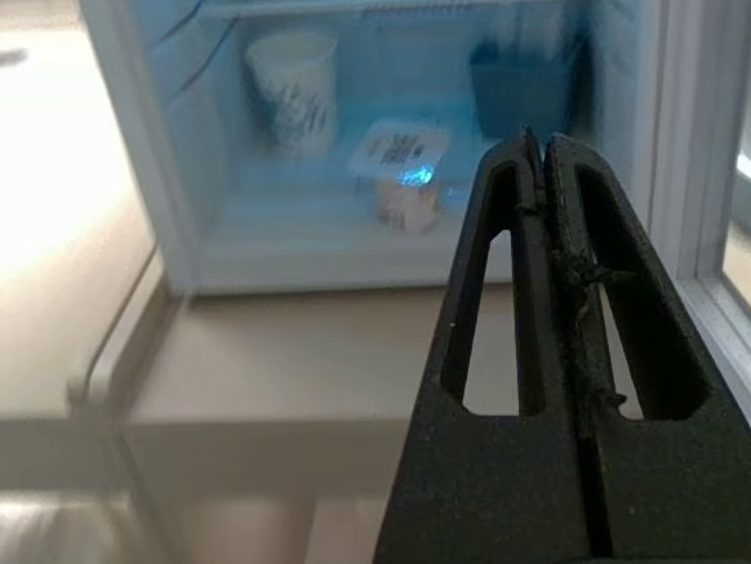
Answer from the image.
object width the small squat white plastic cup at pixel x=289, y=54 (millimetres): 61
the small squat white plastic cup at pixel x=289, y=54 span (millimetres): 106
